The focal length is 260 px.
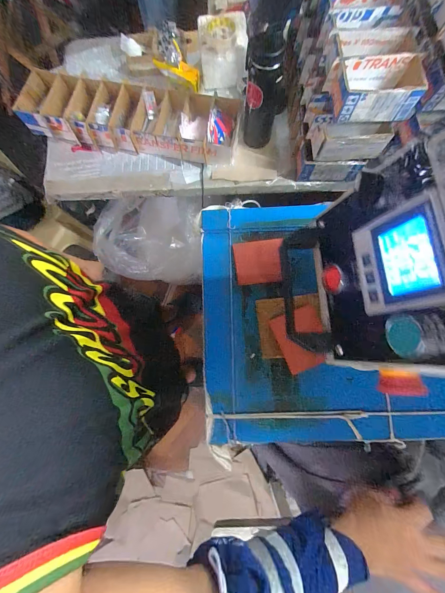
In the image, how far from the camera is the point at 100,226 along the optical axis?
974 mm

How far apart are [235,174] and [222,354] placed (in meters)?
0.527

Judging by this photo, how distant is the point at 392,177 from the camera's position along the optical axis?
0.610 ft

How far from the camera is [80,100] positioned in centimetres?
72.8

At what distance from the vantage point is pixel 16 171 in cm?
101.5

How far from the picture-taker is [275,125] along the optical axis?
2.554 ft

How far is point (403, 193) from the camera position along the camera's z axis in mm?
180

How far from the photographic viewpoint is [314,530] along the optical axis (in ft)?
1.155

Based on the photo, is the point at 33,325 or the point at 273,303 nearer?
the point at 33,325

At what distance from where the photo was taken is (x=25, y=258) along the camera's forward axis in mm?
241

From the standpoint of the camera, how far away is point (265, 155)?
28.89 inches

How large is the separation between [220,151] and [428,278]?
64.1 centimetres

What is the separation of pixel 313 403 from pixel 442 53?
716mm

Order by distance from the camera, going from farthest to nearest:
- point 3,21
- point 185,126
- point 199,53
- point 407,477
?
point 3,21 > point 199,53 > point 185,126 > point 407,477

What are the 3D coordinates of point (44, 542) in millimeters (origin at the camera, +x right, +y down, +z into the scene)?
(-102, 139, 158)

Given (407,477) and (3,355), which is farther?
(407,477)

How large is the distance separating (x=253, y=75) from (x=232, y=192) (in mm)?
275

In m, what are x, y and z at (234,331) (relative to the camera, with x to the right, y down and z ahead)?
(0.021, 0.056, 0.449)

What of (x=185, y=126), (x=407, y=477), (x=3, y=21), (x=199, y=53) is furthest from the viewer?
(x=3, y=21)

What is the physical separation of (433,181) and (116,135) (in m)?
0.777

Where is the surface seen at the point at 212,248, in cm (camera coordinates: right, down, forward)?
(-1.9, -9.2, 47.6)

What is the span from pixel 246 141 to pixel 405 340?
81.3 centimetres
